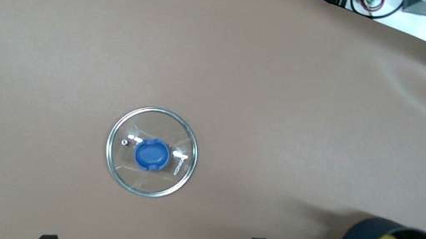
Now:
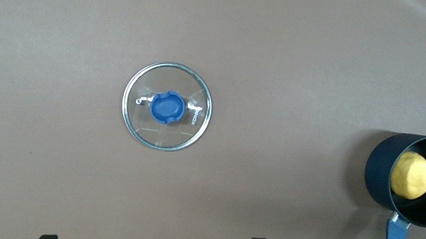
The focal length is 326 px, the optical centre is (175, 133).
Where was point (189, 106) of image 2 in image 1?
[174, 153]
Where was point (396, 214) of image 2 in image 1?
out of view
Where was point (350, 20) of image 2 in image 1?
[344, 98]
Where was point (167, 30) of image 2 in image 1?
[165, 76]
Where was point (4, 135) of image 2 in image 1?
out of view
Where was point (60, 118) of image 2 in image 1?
[42, 145]
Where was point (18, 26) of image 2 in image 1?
[18, 46]
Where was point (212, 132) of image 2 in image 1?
[193, 184]
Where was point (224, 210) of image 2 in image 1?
out of view
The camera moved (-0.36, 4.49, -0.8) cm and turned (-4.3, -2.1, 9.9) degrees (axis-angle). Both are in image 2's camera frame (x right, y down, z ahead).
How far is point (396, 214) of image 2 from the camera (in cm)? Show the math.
In image 1: out of view, so can't triangulate
Depth by eye ≈ 59.4 cm
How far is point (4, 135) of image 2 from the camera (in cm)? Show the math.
In image 1: out of view, so can't triangulate
Depth by eye ≈ 63.0 cm
